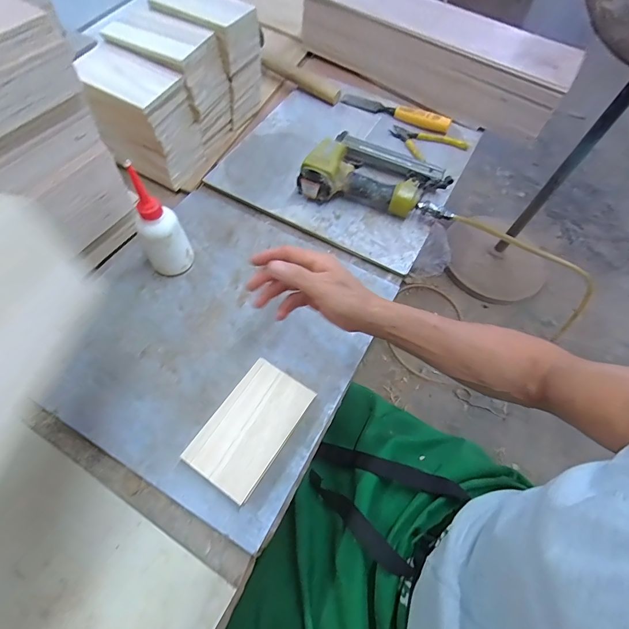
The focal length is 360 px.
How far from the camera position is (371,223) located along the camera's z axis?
60.6cm

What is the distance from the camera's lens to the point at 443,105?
2.481 ft

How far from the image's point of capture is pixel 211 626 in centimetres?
34.9

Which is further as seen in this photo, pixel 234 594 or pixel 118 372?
pixel 118 372

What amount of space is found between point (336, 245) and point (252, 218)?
151 mm

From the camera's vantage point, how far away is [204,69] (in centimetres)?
55.4

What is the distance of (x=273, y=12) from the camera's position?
96.7cm

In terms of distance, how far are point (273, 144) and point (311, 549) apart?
69.0cm

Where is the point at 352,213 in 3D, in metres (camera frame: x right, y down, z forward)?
(0.066, -0.175, 0.618)

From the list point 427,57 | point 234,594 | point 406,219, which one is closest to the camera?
point 234,594

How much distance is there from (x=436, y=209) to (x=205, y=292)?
0.393m

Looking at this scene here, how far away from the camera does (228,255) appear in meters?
0.566

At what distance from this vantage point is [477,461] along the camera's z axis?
1.625 feet

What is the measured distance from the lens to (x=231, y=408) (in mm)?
444

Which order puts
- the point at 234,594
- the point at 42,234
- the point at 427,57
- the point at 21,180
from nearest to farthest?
the point at 234,594
the point at 21,180
the point at 42,234
the point at 427,57

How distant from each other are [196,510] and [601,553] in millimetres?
365

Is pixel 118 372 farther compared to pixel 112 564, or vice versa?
pixel 118 372

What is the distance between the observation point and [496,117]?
70.9 centimetres

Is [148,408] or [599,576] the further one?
[148,408]

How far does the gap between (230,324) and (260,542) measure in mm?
270

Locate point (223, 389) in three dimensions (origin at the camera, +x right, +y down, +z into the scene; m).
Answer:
(-0.119, 0.097, 0.465)

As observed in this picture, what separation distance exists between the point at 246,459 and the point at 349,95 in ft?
2.428

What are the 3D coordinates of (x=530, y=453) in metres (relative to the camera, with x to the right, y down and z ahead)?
(0.652, 0.417, 1.072)
